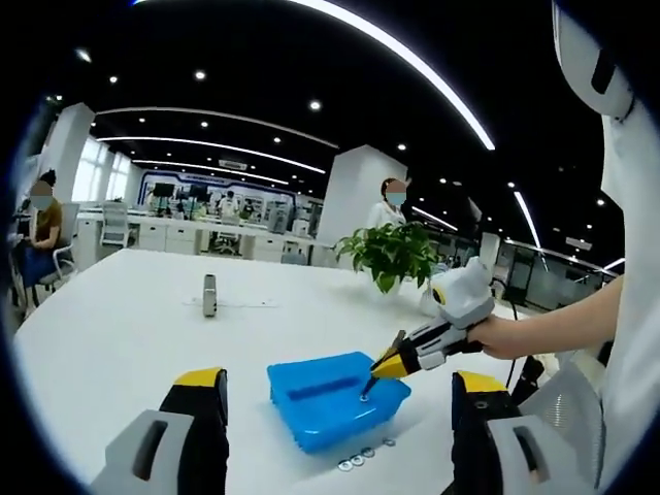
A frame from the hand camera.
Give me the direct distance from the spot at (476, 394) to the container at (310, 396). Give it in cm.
26.2 cm

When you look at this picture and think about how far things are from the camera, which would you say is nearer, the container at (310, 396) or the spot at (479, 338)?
the spot at (479, 338)

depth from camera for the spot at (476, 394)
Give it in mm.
70 mm

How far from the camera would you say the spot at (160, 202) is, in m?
3.492 m

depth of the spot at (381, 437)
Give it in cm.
21.5 cm

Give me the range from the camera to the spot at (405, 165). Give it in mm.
3512 mm

